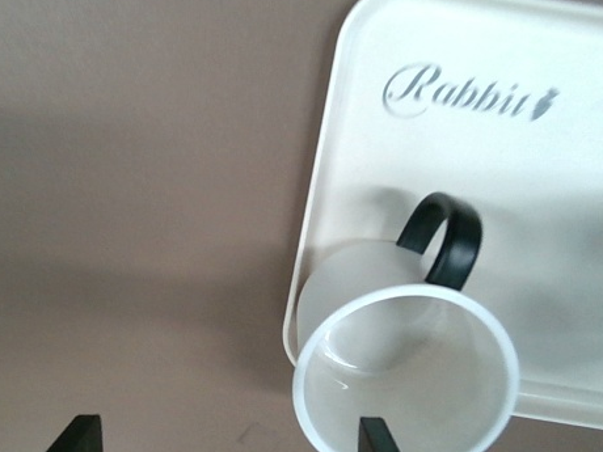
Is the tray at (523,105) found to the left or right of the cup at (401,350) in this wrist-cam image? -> right
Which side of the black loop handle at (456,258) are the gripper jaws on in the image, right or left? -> left
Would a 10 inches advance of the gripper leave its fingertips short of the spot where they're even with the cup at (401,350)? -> no
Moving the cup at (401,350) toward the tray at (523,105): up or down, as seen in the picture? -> up
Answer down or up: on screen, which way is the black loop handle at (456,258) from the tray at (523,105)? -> down
